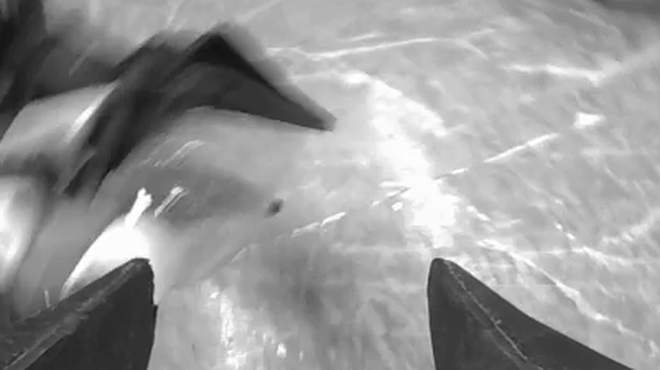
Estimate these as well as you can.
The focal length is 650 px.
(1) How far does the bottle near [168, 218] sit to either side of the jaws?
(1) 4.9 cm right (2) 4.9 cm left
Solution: (2) 4.9 cm left
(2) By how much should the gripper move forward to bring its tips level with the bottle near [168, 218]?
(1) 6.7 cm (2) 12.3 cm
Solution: (1) 6.7 cm
